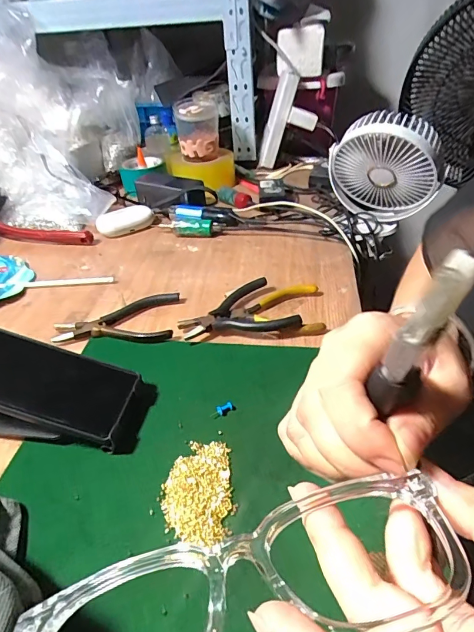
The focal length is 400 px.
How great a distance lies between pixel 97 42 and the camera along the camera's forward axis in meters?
0.822

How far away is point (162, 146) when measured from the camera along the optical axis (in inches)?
33.85

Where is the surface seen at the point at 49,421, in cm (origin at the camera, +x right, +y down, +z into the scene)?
(-15.2, 8.6, 32.7)

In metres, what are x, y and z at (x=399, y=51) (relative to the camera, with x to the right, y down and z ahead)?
(0.435, -0.710, 1.079)

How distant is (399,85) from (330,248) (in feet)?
2.715

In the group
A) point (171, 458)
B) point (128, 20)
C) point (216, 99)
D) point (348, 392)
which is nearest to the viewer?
point (348, 392)

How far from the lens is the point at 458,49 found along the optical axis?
2.336 feet

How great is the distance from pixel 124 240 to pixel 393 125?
42.2cm

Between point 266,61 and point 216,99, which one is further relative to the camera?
point 266,61

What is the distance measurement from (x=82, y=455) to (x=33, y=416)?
5.1 cm

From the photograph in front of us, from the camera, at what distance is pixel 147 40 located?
84.7cm

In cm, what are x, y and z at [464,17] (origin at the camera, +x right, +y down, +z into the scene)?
(38.0, -49.9, 67.1)

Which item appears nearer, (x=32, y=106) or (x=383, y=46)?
(x=32, y=106)

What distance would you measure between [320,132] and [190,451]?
0.793 m

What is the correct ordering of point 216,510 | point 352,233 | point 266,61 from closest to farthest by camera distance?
point 216,510
point 352,233
point 266,61

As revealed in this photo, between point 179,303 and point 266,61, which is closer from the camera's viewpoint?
point 179,303

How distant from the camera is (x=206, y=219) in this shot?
627 millimetres

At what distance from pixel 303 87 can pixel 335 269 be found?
0.485m

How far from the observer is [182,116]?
71.4 cm

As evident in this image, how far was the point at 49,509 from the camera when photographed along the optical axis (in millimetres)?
305

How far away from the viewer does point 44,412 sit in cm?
32.9

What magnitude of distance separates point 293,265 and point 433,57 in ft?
1.769

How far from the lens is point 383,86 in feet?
3.551
